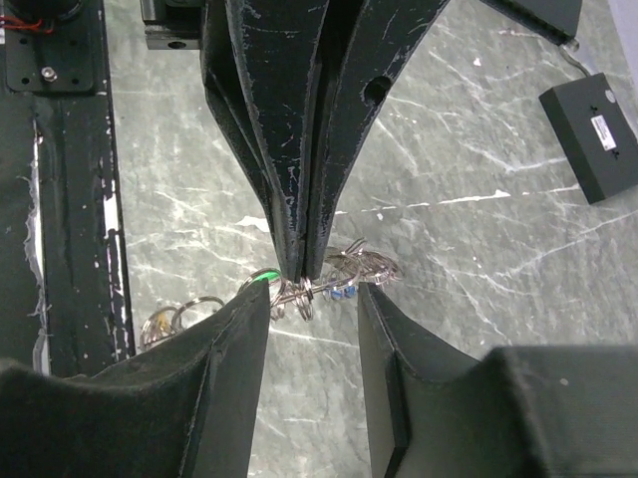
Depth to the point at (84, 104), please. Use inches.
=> 16.2
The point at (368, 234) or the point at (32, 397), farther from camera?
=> point at (368, 234)
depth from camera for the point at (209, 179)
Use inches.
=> 16.9
